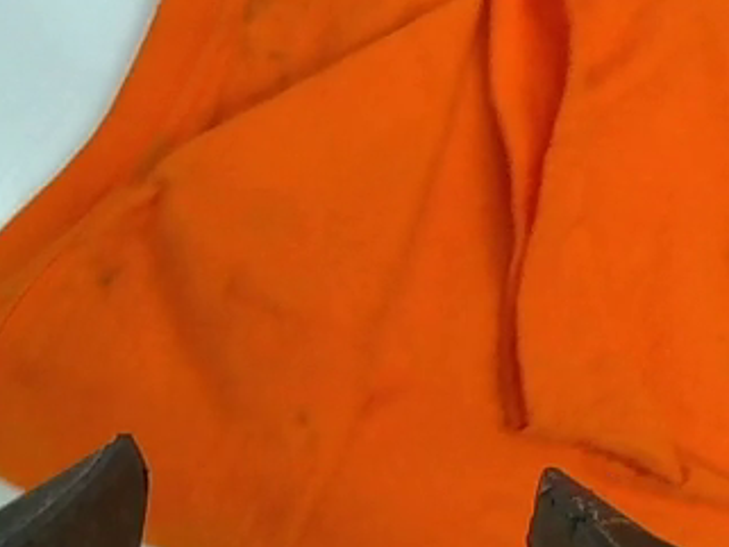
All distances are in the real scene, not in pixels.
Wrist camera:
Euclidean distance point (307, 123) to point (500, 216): 7 cm
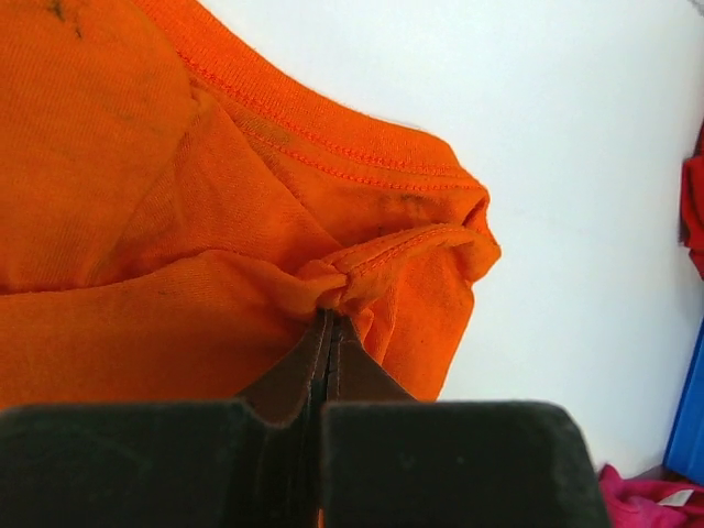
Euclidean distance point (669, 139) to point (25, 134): 31 cm
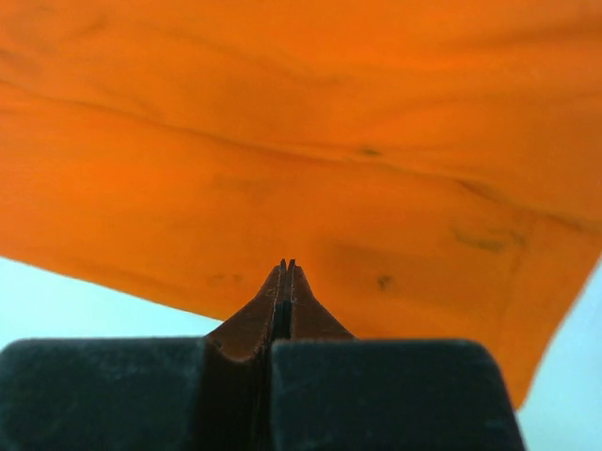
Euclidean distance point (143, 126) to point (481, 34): 15 cm
